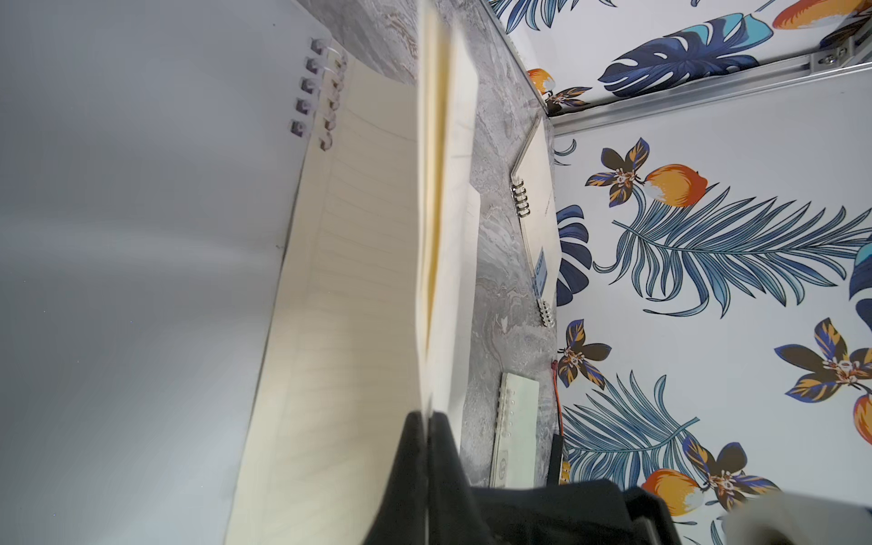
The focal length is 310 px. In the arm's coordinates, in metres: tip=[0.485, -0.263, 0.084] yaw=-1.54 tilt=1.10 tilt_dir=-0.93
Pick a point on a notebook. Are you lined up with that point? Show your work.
Notebook: pixel (531, 173)
Where the gripper would land if lowered straight down: (296, 389)
Offset right in the image ≈ 0.347 m
Offset up in the image ≈ 0.184 m
Image right, in the arm's axes = (cos(yaw), sin(yaw)) = (cos(-1.54), sin(-1.54)) = (0.031, -1.000)
Image up, in the arm's axes = (-sin(yaw), cos(yaw)) = (1.000, 0.031)
Move = offset right × image right + offset up × image up = 0.347 × (0.031, -1.000) + 0.184 × (1.000, 0.031) = (0.195, -0.341) m
Target = tip + move = (0.485, -0.263) + (0.195, -0.341) = (0.680, -0.604) m
Length of the move = √(0.195² + (-0.341)²) = 0.393 m
Lined up (within 0.02 m)? 0.393 ≥ 0.02, so no
